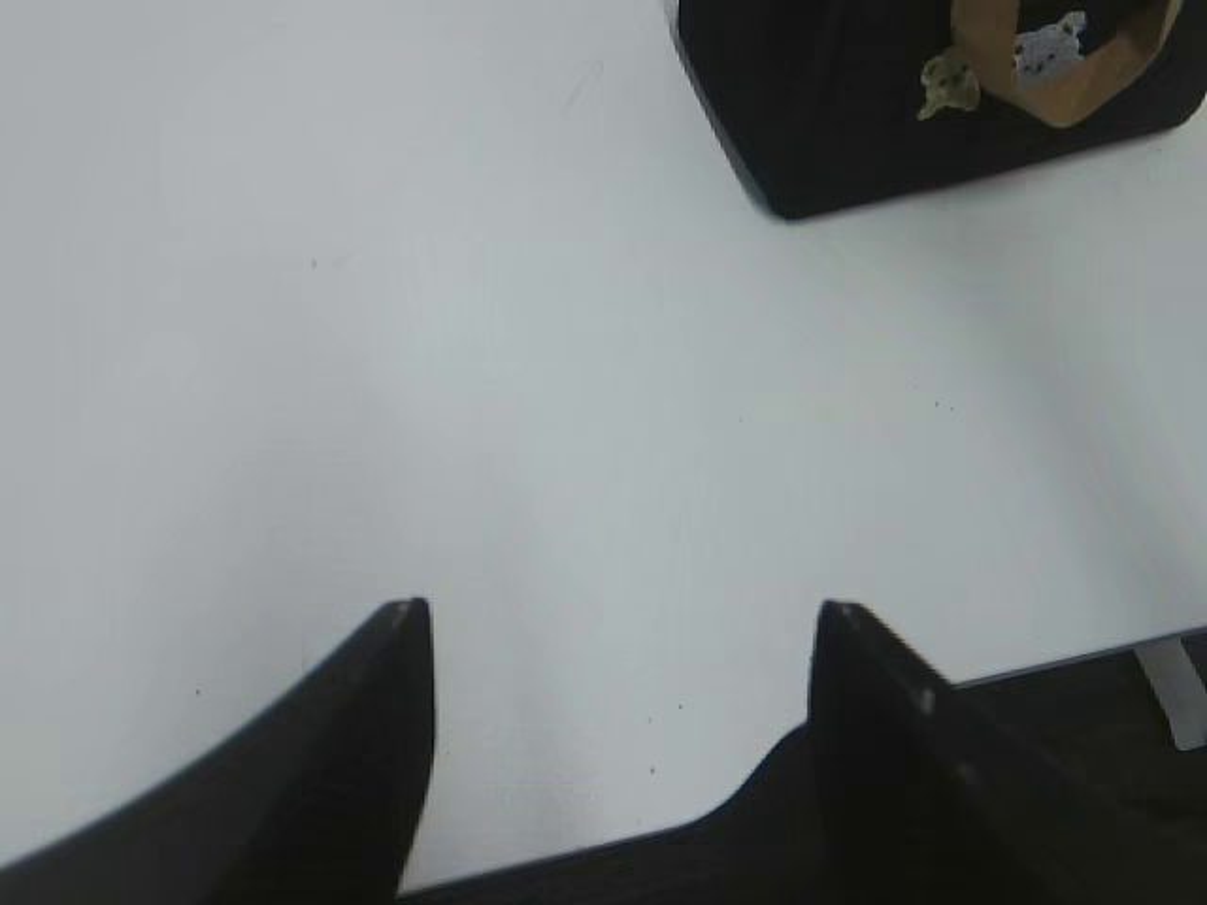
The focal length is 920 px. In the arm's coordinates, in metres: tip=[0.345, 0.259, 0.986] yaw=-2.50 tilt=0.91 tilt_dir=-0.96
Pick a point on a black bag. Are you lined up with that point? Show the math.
Black bag: at (832, 114)
Going straight down, the gripper lands at: (582, 865)
Gap right in the picture ~ 0.105 m
Gap up in the picture ~ 0.303 m
Picture right, in the arm's axes = (cos(yaw), sin(yaw)) = (cos(-2.50), sin(-2.50)) = (-0.801, -0.598)
Picture up, in the arm's axes = (-sin(yaw), cos(yaw)) = (0.598, -0.801)
Move = gap right * picture right + gap up * picture up = 0.105 * (-0.801, -0.598) + 0.303 * (0.598, -0.801) = (0.097, -0.305) m
Target = tip + move = (0.345, 0.259) + (0.097, -0.305) = (0.442, -0.046) m
Length of the move = sqrt(0.097**2 + (-0.305)**2) = 0.320 m
Lined up (within 0.02 m)? 0.320 >= 0.02, so no
